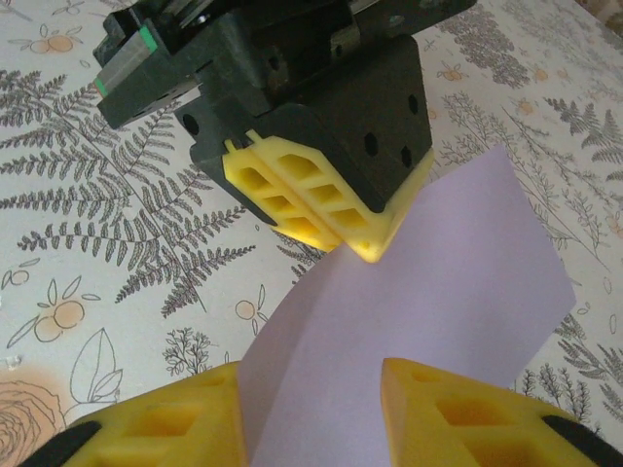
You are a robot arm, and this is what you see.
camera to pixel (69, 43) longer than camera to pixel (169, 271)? Yes.
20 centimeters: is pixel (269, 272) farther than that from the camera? No.
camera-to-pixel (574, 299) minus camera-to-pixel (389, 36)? 10 centimeters farther.
